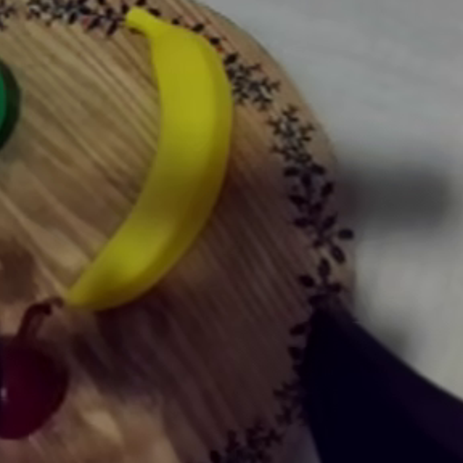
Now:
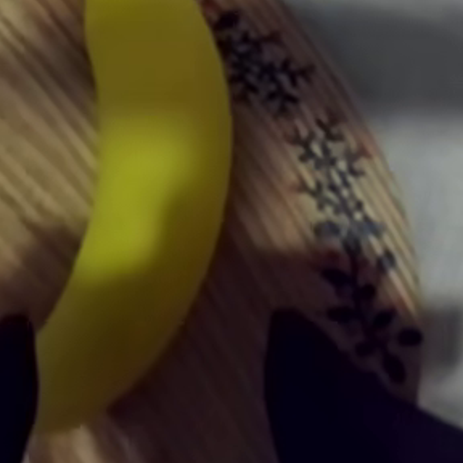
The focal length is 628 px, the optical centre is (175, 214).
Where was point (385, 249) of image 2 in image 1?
[325, 182]
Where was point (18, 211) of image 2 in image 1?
[105, 174]
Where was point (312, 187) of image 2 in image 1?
[281, 148]
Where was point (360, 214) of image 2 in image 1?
[310, 163]
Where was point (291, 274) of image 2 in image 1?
[271, 200]
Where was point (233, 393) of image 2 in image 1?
[238, 278]
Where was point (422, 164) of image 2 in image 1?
[350, 140]
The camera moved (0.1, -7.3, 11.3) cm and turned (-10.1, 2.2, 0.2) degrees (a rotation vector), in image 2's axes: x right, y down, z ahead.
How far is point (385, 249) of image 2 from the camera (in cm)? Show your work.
In image 1: (325, 182)
Lens distortion: too large to triangulate
Depth by eye ~ 16.3 cm
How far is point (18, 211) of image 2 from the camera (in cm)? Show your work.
In image 1: (105, 174)
Lens distortion: small
Without the rotation = (105, 174) rotated by (10.1, -2.2, -0.2) degrees = (78, 60)
Disparity in y = 60 - 211 = -151 px
Pixels from centre = 60 - 214 = -154 px
Depth = (focal length * move down - pixels from centre * move ahead) / disparity = (628 * (-7.3) - (-154) * 11.3) / (-151) = (-4584.4 - (-1740.2)) / (-151) = -2844.2 / (-151) = 18.8 cm
